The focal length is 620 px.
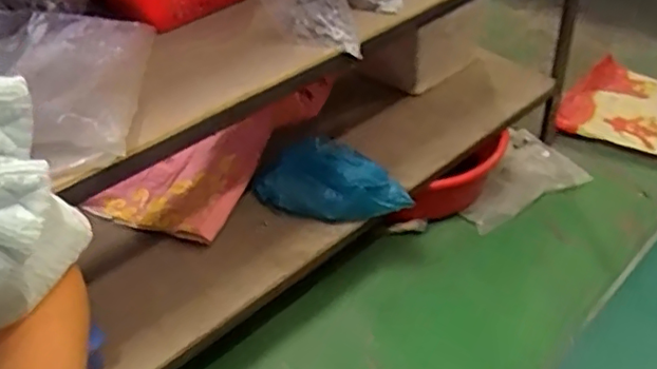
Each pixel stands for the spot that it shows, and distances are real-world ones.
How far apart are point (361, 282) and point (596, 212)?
565 mm

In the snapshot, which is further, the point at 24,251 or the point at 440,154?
the point at 440,154

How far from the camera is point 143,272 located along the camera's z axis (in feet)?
3.714

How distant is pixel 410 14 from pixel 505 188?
640 millimetres

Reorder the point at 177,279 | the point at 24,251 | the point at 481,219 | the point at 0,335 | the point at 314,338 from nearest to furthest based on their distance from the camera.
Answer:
the point at 24,251 < the point at 0,335 < the point at 177,279 < the point at 314,338 < the point at 481,219

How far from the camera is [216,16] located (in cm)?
99.9

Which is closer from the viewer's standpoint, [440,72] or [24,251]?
[24,251]

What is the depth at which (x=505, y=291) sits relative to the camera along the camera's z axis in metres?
1.271

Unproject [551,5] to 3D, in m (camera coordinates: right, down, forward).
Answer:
(0.750, -0.601, 2.075)

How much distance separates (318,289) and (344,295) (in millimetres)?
60

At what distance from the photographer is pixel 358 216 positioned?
45.65 inches

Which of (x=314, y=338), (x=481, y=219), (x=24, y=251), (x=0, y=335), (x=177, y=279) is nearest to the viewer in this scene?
(x=24, y=251)

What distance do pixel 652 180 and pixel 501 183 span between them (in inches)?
13.92

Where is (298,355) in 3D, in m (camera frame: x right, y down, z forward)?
(-0.059, 0.339, 1.220)

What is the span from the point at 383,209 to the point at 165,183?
1.499 ft

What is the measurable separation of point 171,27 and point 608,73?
124.3 centimetres

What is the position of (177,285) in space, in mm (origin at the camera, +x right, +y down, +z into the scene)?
(-272, 183, 1119)

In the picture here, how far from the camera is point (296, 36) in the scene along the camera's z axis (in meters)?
0.968

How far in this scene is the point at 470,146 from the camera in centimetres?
134.4

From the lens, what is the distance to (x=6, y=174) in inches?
9.56

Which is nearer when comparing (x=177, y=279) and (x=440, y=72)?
(x=177, y=279)

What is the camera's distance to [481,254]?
4.413ft

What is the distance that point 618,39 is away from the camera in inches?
72.01
